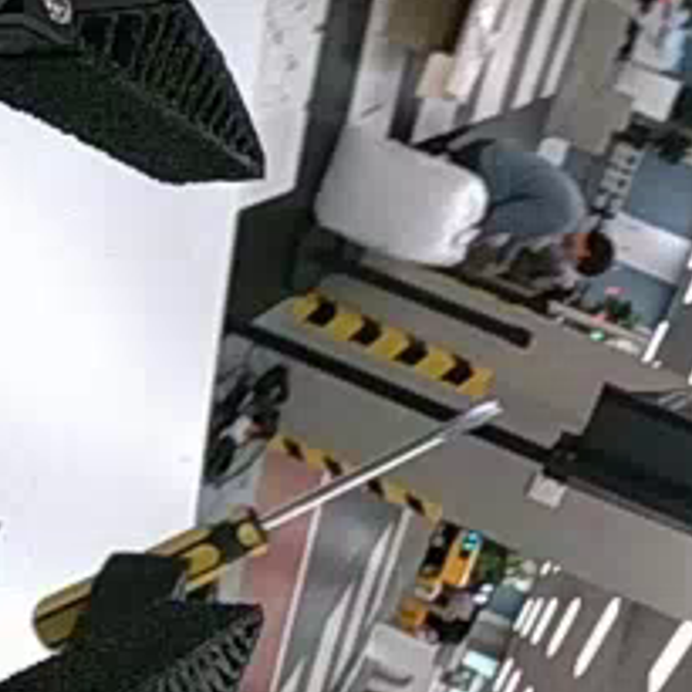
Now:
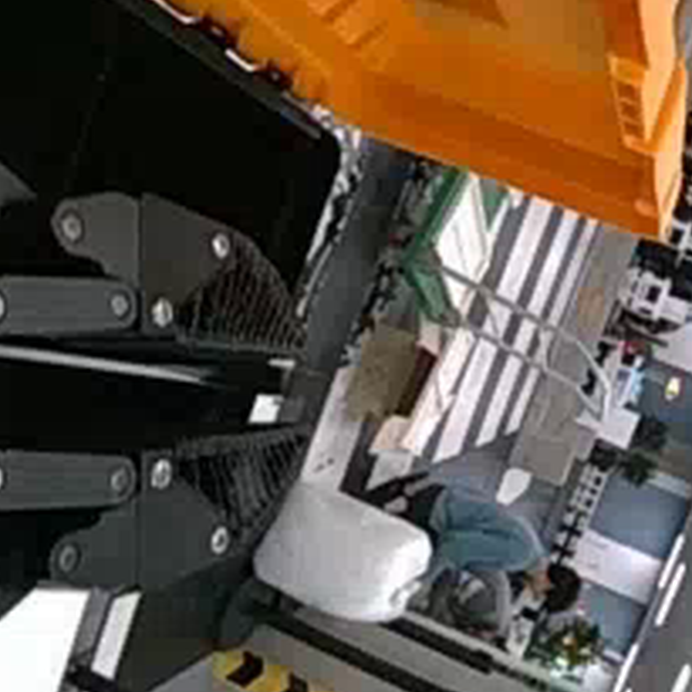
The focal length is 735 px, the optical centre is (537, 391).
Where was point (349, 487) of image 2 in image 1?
[398, 134]
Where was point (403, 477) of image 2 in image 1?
[445, 133]
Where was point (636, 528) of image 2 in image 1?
[669, 209]
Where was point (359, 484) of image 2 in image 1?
[406, 132]
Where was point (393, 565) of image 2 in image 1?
[452, 207]
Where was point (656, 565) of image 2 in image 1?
[687, 246]
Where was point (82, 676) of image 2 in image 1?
hidden
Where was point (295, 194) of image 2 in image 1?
out of view
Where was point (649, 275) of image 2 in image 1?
out of view
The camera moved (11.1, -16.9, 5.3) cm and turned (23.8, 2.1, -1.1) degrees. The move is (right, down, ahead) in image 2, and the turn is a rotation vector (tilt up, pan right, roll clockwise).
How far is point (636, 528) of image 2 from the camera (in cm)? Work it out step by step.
Match in image 1: (669, 209)
Lens distortion: small
With the camera's turn undone = (669, 209) rotated by (-23.8, -2.1, 1.1) degrees = (640, 522)
Disparity in y = 522 - 528 = -6 px, too small to triangulate
Depth: about 1308.7 cm
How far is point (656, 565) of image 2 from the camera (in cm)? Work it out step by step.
Match in image 1: (687, 246)
Lens distortion: small
With the camera's turn undone = (687, 246) rotated by (-23.8, -2.1, 1.1) degrees = (659, 558)
Disparity in y = 558 - 565 = -7 px, too small to triangulate
Depth: about 1292.7 cm
